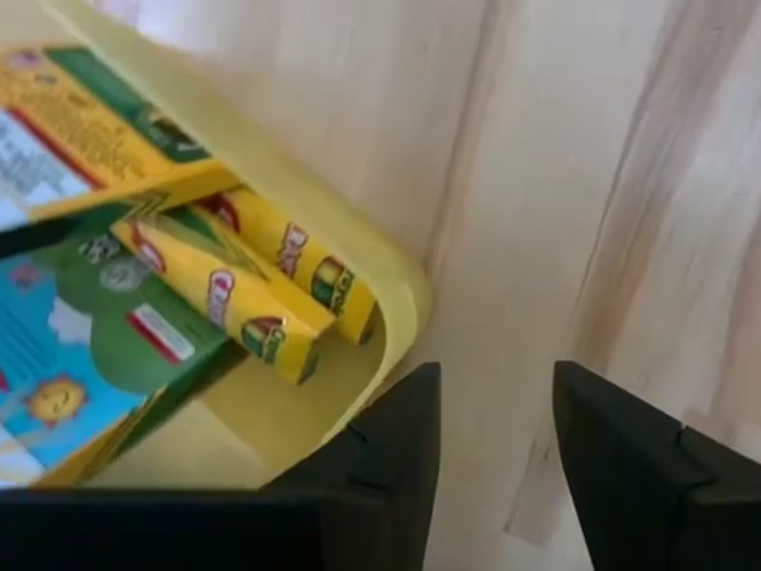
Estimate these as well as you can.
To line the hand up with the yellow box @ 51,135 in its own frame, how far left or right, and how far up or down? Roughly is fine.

12 cm left and 5 cm up.

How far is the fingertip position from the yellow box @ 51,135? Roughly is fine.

13 cm.

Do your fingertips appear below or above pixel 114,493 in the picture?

Above.

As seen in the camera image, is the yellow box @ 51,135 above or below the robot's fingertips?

Above.

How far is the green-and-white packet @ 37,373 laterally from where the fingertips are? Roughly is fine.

13 cm left.

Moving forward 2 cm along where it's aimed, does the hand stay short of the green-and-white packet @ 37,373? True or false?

True.

